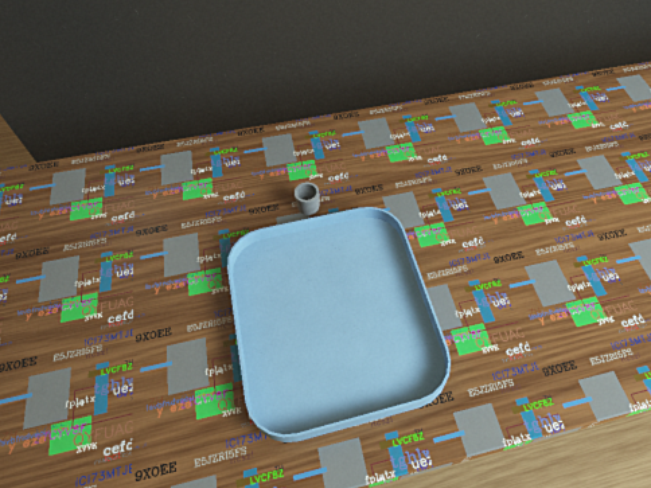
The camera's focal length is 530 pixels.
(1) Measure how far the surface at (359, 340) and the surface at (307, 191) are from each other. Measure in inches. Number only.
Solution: 9.1
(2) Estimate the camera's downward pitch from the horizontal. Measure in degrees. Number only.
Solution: 59
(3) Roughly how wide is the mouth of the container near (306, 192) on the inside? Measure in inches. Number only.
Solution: 1.1
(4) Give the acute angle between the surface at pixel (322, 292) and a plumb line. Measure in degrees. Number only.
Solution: 90
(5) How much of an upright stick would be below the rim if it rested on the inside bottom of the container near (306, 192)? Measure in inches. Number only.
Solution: 1.1
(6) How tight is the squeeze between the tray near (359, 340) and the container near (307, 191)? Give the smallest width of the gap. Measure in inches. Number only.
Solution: 0.8
